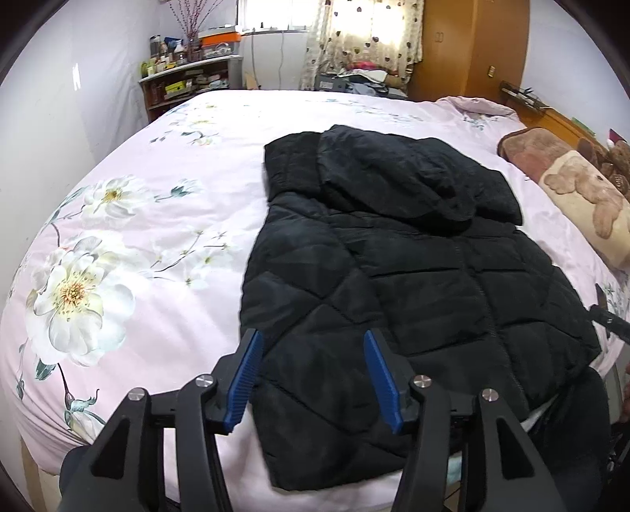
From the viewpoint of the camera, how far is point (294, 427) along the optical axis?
0.135 meters

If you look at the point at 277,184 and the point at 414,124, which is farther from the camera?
the point at 414,124

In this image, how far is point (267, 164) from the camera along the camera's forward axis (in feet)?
1.140

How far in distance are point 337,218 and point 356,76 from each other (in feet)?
5.644

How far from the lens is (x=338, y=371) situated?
16.2cm

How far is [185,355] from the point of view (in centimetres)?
18.3

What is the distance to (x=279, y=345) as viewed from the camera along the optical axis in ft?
0.561

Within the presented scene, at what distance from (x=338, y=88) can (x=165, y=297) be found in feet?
5.911

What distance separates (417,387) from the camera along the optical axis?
7.1 cm

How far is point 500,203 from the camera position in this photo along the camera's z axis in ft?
1.071

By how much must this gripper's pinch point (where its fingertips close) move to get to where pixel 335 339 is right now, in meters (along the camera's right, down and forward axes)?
(0.019, 0.019, 0.050)

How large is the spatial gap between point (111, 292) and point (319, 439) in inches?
10.03

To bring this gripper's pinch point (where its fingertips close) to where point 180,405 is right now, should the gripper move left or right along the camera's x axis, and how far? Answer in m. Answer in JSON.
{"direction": "left", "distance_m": 0.042}

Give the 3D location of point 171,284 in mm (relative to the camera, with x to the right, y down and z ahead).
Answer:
(-151, 17, 230)

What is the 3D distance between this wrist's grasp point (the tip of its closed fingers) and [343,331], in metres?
0.065

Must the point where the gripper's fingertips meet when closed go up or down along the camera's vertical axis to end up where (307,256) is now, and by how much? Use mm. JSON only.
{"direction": "up", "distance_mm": 47}

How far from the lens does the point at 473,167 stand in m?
0.344

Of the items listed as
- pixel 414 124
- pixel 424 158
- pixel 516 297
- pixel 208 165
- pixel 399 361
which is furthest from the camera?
pixel 414 124

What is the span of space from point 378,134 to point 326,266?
0.948 ft

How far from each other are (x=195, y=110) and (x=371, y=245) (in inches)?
30.47

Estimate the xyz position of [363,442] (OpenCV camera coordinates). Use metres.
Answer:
(0.036, 0.118, 0.132)

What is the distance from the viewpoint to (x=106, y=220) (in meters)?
0.258

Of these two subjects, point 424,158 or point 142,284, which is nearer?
point 142,284

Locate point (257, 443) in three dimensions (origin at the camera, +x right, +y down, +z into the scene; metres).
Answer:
(-0.039, 0.126, 0.139)

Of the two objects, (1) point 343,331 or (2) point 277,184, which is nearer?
(1) point 343,331

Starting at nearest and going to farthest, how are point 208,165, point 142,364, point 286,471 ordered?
1. point 286,471
2. point 142,364
3. point 208,165

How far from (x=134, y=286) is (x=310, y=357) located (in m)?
0.209
